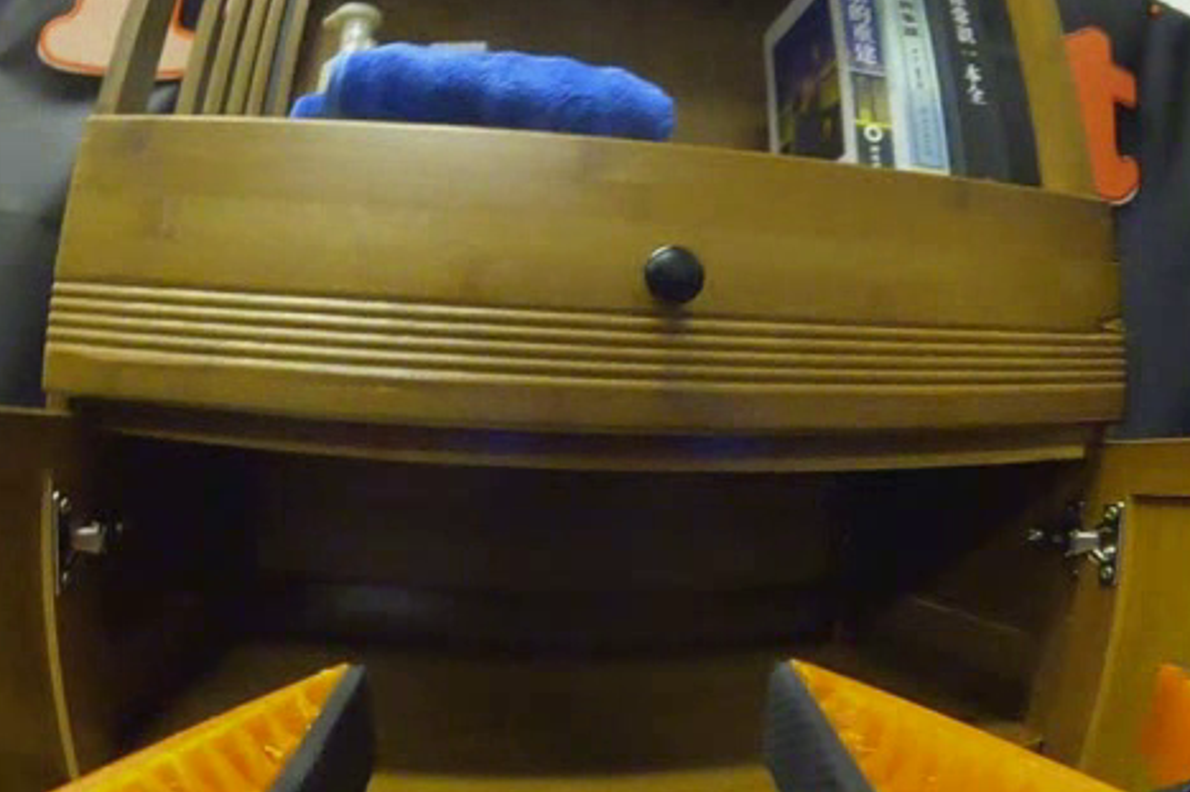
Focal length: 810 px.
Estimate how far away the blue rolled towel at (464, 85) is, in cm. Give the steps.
True size ≈ 17.0 cm
Edges: (327, 77), (670, 99)
Size in pixels = √((670 − 327)² + (99 − 77)²) = 344 px
Depth = focal length × true size ÷ size in pixels = 810 × 17.0 ÷ 344 = 40.0 cm
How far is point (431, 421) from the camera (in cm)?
31.0
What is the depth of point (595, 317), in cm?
32.6
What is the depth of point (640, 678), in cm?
51.8
